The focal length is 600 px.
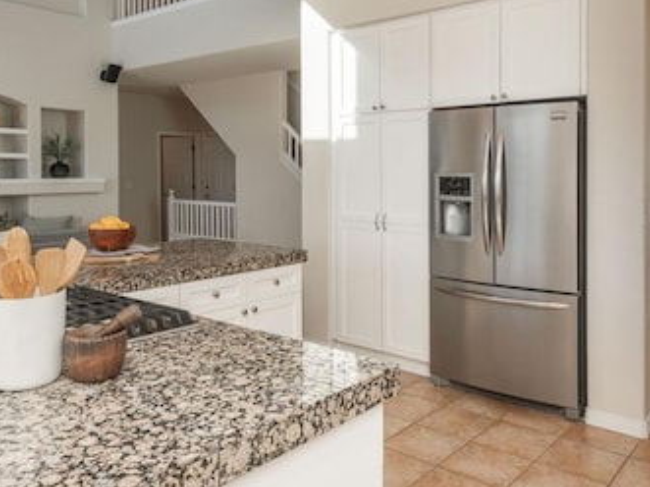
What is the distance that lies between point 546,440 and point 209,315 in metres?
1.75

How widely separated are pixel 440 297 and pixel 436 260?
0.73ft

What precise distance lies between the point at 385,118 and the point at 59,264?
2.98 meters

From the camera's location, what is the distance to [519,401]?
11.2ft

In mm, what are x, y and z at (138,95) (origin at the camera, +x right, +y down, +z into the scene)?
(-3041, -2440, 9607)

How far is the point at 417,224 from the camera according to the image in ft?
12.2

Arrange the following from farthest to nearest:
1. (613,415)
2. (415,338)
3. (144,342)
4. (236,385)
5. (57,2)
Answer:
(57,2) → (415,338) → (613,415) → (144,342) → (236,385)

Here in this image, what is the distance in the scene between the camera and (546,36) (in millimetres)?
3088

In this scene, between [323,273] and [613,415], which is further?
[323,273]

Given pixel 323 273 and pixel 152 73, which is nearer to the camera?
pixel 323 273

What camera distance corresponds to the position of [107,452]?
86cm

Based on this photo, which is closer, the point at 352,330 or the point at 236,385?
the point at 236,385

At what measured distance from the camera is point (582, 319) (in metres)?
3.11

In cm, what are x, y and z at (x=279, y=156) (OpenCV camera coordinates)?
(-54, -106, 709)

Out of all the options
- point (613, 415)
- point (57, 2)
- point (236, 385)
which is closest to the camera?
point (236, 385)

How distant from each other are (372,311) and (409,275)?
40 centimetres

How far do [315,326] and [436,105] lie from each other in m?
1.83

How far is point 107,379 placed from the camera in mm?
1145

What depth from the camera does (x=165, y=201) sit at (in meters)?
10.1

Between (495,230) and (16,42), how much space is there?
20.9ft

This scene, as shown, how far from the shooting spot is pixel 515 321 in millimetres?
3290

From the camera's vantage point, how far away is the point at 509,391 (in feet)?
11.1

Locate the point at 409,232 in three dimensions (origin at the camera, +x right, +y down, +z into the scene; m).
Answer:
(0.54, -0.08, 3.77)
